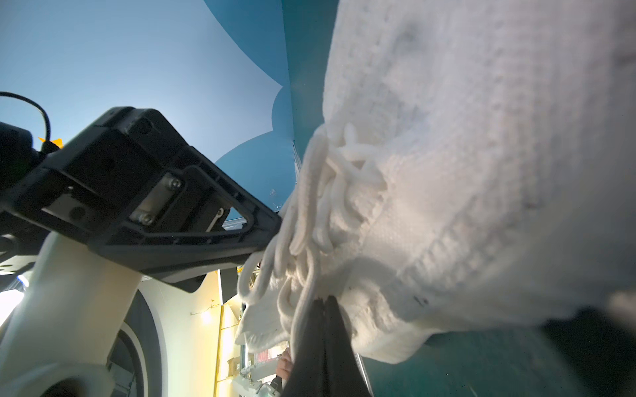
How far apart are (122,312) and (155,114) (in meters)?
0.105

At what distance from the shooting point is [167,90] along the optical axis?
0.575 meters

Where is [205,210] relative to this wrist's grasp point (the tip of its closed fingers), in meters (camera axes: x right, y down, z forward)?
(-0.067, -0.035, 0.038)

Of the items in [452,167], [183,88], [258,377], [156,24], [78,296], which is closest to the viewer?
[452,167]

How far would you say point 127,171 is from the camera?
112 millimetres

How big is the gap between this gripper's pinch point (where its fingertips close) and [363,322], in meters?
0.025

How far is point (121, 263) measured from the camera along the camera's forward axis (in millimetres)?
104

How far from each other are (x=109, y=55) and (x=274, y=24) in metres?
0.386

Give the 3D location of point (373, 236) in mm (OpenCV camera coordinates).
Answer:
(18, 17, 75)

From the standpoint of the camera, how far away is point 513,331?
72 mm

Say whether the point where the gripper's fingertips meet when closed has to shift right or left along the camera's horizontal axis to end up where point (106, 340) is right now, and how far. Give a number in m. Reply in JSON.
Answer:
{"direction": "left", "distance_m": 0.109}

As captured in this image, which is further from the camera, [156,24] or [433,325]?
[156,24]

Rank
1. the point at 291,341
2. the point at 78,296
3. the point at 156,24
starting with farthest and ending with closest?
the point at 156,24 → the point at 78,296 → the point at 291,341

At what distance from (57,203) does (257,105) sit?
1.924ft

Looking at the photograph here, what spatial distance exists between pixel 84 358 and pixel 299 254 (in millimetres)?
113

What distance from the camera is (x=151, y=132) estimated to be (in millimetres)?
118

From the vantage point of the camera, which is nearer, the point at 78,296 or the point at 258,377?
the point at 78,296

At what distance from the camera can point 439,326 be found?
0.244 ft

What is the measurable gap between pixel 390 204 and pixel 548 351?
0.059 meters

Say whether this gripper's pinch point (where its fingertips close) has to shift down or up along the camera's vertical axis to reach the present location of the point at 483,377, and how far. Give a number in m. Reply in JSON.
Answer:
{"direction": "down", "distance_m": 0.022}

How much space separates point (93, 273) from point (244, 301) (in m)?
0.085

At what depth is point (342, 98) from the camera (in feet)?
0.242

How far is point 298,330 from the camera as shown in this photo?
0.077m

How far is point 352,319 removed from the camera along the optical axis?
4.25 inches

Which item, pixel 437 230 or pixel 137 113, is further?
pixel 137 113

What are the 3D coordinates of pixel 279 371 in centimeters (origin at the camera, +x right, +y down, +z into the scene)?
(-1.1, 4.8, 6.0)

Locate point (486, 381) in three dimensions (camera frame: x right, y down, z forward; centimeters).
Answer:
(6.4, 7.2, 8.6)
